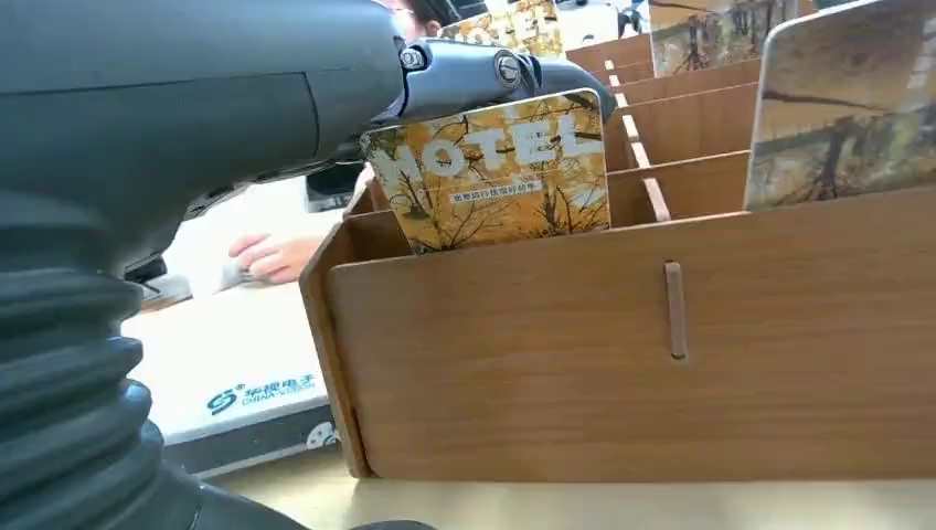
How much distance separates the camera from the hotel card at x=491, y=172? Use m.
~0.116 m

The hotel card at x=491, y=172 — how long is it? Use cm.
~5.7 cm

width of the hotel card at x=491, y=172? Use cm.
~3.5 cm

